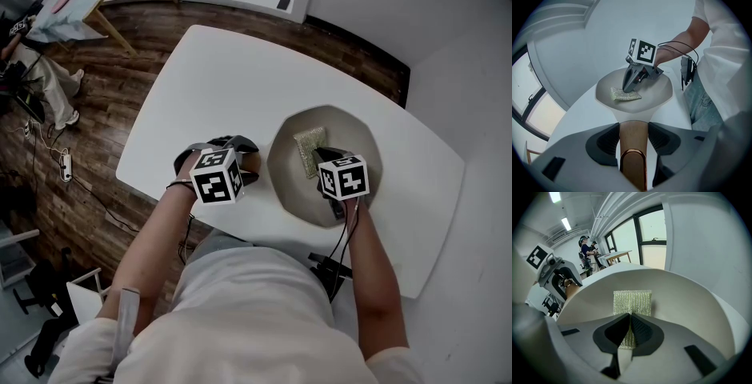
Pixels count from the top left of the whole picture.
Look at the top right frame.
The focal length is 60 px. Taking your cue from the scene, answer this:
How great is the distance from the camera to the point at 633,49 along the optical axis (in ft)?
0.409

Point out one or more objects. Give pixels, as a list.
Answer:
- stiff pan (660, 98)

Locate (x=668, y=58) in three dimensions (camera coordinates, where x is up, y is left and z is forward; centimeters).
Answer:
(14.5, -14.2, 17.9)

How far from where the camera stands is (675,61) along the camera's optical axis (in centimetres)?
53.6

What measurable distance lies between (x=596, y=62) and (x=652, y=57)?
4.216 ft

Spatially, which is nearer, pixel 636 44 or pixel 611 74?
pixel 636 44

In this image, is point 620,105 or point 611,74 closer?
point 620,105

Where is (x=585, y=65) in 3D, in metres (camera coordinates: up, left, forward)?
(0.609, 0.942, 0.870)

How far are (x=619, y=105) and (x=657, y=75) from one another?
19.6cm

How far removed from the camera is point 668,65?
608mm

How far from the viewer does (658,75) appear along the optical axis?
8.57 inches

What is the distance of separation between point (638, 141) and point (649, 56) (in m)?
0.192

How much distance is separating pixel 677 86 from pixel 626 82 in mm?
342

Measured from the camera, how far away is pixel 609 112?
22.7 cm

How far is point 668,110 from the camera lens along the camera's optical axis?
21.0cm

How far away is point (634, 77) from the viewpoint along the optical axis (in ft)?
0.611

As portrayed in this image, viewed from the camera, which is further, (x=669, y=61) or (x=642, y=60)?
(x=669, y=61)

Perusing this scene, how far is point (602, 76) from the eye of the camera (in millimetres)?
1188
